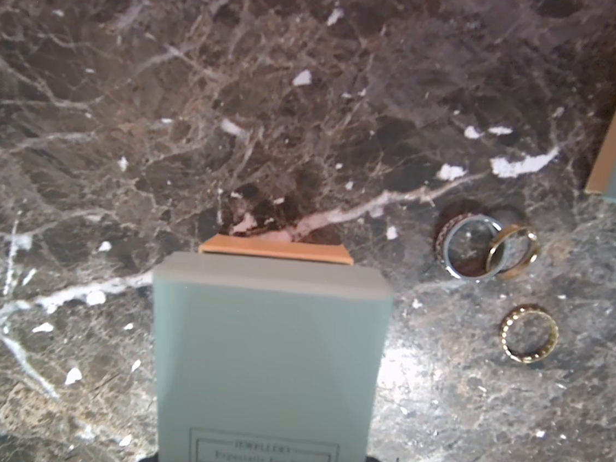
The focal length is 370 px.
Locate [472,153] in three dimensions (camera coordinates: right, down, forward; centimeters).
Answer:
(5.5, -2.4, 13.9)

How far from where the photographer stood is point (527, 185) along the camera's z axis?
14.1 centimetres

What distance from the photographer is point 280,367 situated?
79mm

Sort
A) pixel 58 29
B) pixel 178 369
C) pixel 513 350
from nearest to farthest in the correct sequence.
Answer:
pixel 178 369 → pixel 58 29 → pixel 513 350

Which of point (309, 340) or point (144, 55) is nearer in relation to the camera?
point (309, 340)

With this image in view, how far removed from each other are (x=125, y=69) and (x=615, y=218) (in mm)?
178

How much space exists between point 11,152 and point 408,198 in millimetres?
150

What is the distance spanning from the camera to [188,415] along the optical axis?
8.0cm

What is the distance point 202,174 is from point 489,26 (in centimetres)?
10.5

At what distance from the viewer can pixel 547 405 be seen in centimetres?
15.3

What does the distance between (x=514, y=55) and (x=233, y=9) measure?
0.093 meters

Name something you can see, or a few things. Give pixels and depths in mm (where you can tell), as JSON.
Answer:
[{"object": "gold ring overlapping", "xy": [533, 248]}, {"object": "mint-green box", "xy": [268, 368], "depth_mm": 79}, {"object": "gold beaded ring", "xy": [530, 332]}]

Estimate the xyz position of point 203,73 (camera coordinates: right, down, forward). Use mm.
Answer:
(-38, -51, 130)

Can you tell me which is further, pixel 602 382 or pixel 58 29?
pixel 602 382

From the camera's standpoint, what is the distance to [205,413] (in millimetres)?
80

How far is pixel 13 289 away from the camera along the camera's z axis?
13.7 cm

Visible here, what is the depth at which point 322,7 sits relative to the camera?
0.129m

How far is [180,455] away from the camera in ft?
0.267
